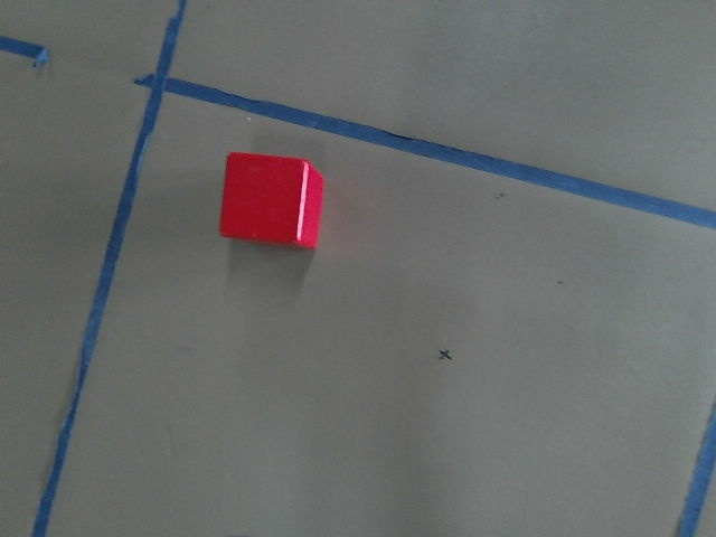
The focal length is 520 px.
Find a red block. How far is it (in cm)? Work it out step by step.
Position in the image: (272, 200)
Opposite edges: (223, 194), (321, 204)
Span in the image = √((321 - 223)² + (204 - 194)²) = 99 px
Physical span ≈ 6.1 cm
Distance from the camera = focal length · physical span / span in the image = 520 · 6.1 / 99 = 32.0 cm
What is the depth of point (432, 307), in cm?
33.2
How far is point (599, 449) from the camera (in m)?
0.32
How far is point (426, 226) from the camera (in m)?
0.33
